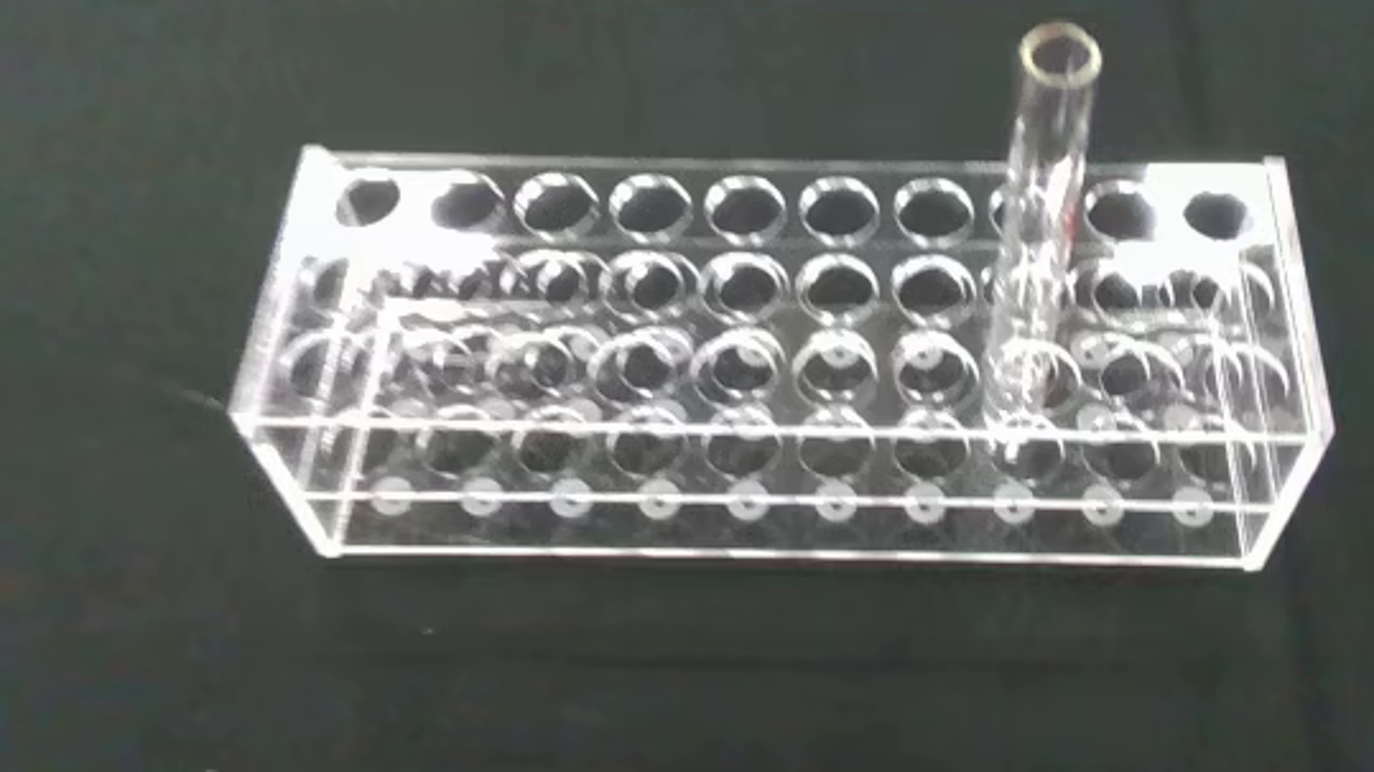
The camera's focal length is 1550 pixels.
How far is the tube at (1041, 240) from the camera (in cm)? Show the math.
Real size ~ 1.7 cm
Opposite edges: (999, 235), (1072, 245)
Size in pixels = sqrt((1072 - 999)**2 + (245 - 235)**2) = 74 px
Distance from the camera = focal length * real size / size in pixels = 1550 * 1.7 / 74 = 35.6 cm
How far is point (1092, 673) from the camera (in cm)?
39.2
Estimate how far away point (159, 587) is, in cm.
41.1
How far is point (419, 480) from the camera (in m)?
0.406
